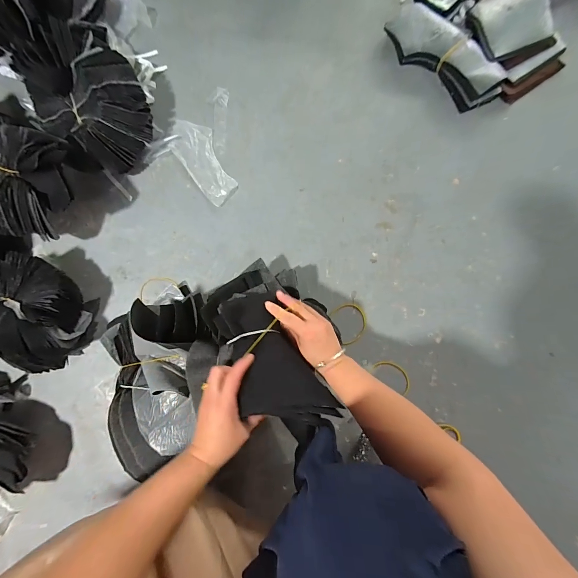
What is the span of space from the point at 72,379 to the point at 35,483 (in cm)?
20.3

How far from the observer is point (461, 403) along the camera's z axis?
543mm

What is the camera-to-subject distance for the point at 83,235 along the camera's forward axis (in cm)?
59.6

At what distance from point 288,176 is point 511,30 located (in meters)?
0.53

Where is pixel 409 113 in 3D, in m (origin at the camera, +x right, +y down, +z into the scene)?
(0.254, -0.372, 0.603)

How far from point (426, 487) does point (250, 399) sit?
221 mm

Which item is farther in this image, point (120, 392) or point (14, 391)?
point (14, 391)

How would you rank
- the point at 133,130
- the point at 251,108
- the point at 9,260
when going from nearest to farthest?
the point at 9,260 → the point at 133,130 → the point at 251,108

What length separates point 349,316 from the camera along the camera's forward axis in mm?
576

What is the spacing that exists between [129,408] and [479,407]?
0.63m

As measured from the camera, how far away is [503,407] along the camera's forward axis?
543 millimetres

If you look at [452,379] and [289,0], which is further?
[289,0]

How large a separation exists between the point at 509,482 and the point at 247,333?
1.719 feet

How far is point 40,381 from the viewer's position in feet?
1.87

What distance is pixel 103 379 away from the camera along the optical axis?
56.4 cm

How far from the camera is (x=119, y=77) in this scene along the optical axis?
20.96 inches

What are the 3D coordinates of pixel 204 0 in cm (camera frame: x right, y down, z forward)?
(-19.8, -67.5, 64.8)

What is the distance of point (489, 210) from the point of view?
0.59m

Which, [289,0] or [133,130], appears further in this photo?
[289,0]

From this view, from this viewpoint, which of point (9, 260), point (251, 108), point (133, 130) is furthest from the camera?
point (251, 108)

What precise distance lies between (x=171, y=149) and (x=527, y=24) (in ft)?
2.52

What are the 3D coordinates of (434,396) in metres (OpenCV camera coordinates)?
(0.272, 0.200, 0.552)

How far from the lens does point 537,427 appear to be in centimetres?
54.4
